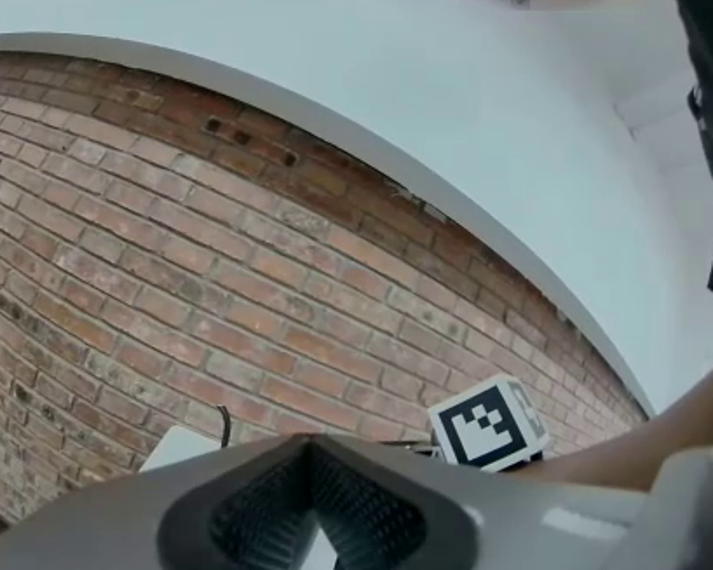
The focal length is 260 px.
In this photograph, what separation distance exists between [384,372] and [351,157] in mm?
499

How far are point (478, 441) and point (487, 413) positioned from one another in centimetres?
2.1

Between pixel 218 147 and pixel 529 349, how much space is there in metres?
1.00

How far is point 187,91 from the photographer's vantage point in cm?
47.3

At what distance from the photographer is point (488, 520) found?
0.143 ft

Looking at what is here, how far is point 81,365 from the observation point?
347 millimetres

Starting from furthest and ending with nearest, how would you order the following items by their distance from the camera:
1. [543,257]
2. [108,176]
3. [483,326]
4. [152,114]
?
1. [483,326]
2. [543,257]
3. [152,114]
4. [108,176]

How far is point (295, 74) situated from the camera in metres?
0.42

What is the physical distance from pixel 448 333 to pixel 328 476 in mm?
613

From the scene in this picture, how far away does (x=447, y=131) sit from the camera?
52.3cm

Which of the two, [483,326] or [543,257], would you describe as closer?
[543,257]

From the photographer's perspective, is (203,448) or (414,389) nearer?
(203,448)

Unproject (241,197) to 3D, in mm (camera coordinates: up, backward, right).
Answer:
(186, -503, -232)

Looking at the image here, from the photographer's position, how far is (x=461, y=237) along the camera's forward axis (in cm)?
68.2

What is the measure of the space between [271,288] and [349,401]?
298 millimetres

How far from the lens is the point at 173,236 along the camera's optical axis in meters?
0.45

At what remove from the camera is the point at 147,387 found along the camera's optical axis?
1.305 feet

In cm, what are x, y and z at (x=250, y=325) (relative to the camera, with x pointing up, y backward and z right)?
(-7.8, -48.6, -20.9)

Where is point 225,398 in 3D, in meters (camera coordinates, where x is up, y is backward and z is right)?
(-0.227, -0.454, -0.257)

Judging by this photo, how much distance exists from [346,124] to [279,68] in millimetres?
166

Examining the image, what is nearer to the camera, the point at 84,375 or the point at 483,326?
the point at 84,375

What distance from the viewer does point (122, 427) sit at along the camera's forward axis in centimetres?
36.6

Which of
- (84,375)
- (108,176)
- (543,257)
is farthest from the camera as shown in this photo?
(543,257)
